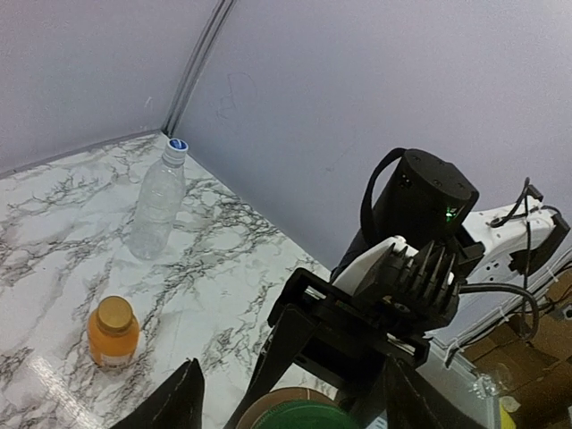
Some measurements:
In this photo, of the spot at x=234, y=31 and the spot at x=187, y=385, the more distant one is the spot at x=234, y=31.
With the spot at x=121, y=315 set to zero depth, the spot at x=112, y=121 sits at 33.7 cm.
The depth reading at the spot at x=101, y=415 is 26.1 cm.
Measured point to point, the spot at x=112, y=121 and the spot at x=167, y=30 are 24.8 cm apart.
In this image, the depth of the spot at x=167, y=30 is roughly 54.7 cm.
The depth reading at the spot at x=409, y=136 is 58.4 cm.
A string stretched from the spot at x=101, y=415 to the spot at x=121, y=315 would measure 14.8 cm.
